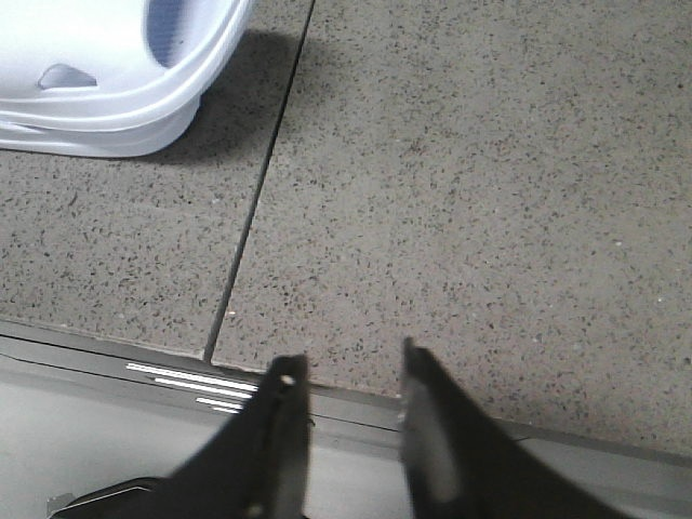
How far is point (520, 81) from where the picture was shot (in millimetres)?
335

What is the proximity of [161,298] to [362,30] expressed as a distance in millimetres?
215

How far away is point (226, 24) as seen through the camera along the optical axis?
0.253m

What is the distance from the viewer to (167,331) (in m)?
0.277

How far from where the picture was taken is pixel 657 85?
1.086ft

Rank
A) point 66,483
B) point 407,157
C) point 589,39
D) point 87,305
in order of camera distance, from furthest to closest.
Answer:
1. point 66,483
2. point 589,39
3. point 407,157
4. point 87,305

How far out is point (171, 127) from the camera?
305 mm

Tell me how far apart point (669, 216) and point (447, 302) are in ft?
0.439

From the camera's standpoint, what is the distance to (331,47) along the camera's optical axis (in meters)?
0.351

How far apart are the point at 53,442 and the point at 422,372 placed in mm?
1283

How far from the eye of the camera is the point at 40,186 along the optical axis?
31.4cm

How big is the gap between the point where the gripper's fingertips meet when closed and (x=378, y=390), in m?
0.151

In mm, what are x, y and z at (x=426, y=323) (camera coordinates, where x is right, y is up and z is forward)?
(43, -40, 275)

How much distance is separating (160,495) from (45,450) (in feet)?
4.255

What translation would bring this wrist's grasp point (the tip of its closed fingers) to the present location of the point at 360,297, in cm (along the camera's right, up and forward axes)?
(0.6, 0.5, 16.5)

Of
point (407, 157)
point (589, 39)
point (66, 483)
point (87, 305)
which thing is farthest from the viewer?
point (66, 483)

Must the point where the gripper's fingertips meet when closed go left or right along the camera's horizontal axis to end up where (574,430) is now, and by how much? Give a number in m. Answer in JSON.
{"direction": "right", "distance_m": 0.106}

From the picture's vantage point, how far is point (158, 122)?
0.296m

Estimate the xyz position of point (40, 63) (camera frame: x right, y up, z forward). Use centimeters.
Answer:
(-14.3, 8.7, 25.4)

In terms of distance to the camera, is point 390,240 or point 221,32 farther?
point 390,240

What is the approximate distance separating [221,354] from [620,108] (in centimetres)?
27.3

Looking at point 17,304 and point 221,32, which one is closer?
point 221,32

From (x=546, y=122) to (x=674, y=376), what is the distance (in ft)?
0.510

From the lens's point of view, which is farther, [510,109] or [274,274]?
[510,109]

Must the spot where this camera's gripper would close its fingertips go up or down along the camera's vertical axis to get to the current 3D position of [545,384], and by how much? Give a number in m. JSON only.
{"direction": "down", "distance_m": 0.035}

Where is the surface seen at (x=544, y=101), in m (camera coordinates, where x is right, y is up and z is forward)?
(0.124, 0.089, 0.329)

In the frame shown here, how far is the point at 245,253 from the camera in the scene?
0.962 feet
